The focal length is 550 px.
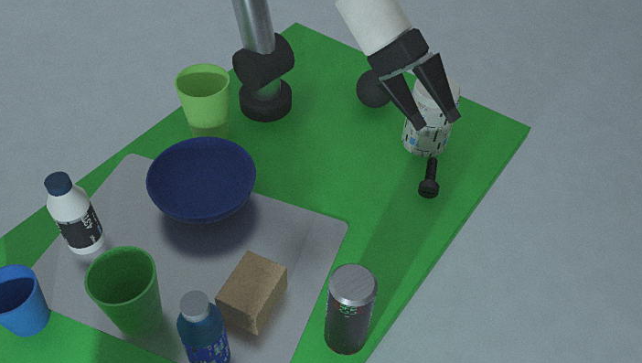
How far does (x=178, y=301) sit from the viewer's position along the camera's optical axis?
2.320 feet

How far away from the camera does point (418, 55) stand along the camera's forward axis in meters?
0.636

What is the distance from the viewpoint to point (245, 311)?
0.648 metres

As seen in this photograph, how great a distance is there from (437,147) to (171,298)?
1.521 ft

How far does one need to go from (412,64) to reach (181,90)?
383 mm

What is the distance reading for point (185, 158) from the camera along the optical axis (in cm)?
83.7

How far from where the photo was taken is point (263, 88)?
0.900 metres

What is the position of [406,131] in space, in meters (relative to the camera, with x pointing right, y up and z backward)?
(0.136, 0.080, -0.879)

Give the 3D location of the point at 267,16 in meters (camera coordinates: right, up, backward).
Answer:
(-0.081, 0.250, -0.831)

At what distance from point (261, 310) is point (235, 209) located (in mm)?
162

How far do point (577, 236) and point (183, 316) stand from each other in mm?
1319

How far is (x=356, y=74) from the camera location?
40.53 inches

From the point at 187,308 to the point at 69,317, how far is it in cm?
23.3

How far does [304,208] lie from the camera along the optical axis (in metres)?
0.814

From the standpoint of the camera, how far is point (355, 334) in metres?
0.624

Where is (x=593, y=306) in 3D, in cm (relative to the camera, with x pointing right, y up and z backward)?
(69.5, -31.9, -141.7)

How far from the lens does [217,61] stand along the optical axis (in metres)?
2.027

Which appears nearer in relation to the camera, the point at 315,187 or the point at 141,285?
the point at 141,285

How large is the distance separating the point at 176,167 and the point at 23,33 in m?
1.681
